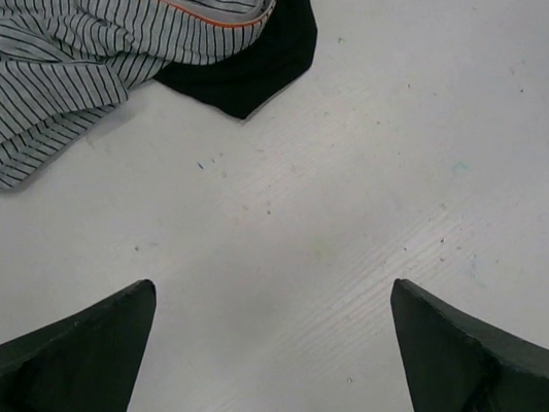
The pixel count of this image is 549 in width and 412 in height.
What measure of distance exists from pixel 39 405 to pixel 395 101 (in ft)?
1.063

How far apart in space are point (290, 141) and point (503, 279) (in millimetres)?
213

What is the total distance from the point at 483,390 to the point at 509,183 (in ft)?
1.026

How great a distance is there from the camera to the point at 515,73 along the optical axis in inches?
13.90

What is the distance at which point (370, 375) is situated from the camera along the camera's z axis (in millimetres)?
304

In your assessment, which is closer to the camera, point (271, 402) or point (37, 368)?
point (37, 368)

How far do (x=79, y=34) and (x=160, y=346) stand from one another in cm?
22.8

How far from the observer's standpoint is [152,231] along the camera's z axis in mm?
305

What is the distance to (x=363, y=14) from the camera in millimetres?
346

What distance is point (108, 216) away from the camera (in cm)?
30.3

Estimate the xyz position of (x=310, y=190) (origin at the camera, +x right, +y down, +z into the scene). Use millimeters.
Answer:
(29, -12, 320)

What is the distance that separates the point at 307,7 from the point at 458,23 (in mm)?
140

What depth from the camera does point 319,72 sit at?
33.5 centimetres

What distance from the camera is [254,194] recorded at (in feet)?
1.035

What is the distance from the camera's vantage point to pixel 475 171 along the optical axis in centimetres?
33.6

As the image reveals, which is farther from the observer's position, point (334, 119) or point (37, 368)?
point (334, 119)

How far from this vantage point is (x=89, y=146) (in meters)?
0.309

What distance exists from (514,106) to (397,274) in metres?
0.188

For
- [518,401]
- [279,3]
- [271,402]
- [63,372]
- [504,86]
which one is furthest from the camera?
[504,86]

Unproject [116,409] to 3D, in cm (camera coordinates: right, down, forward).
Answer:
(-4.5, 5.8, 11.5)

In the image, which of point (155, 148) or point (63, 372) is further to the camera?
point (155, 148)

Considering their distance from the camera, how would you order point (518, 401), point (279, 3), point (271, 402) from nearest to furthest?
point (518, 401) < point (271, 402) < point (279, 3)

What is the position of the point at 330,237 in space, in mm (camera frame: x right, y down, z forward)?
(44, 25, 316)
